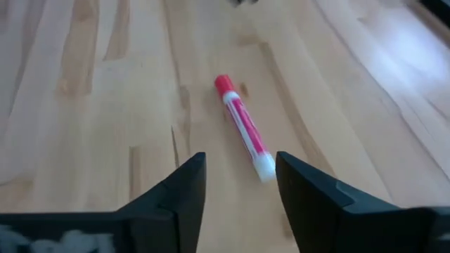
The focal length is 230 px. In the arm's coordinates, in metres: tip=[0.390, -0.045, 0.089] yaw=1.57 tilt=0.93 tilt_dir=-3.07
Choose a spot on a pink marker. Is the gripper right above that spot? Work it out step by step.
Pink marker: pixel (263, 161)
Where the gripper would land: (246, 209)
Error right in the picture ~ 0.016 m
Error up in the picture ~ 0.039 m
Picture right, in the arm's axes = (cos(yaw), sin(yaw)) = (cos(1.57), sin(1.57)) = (0.001, 1.000)
Picture up, in the arm's axes = (-sin(yaw), cos(yaw)) = (-1.000, 0.001)
Move = error right * picture right + error up * picture up = 0.016 * (0.001, 1.000) + 0.039 * (-1.000, 0.001) = (-0.039, 0.016) m
Goal = tip + move = (0.390, -0.045) + (-0.039, 0.016) = (0.351, -0.029) m
Length of the move = sqrt((-0.039)**2 + 0.016**2) = 0.042 m
Lined up (within 0.02 m)? 0.042 >= 0.02, so no
